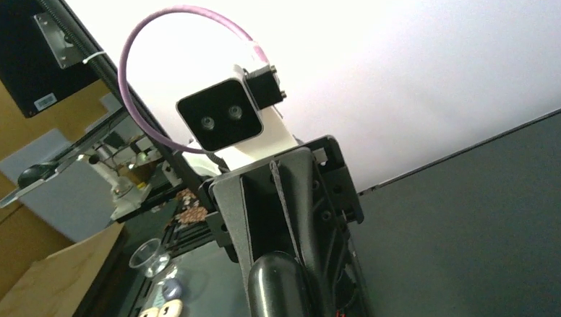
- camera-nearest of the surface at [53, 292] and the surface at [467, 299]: The surface at [467, 299].
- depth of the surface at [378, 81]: 63.2 cm.
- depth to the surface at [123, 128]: 88.2 cm.
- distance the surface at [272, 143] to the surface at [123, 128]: 81.0 cm.
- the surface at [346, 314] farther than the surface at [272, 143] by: 26.5 cm.
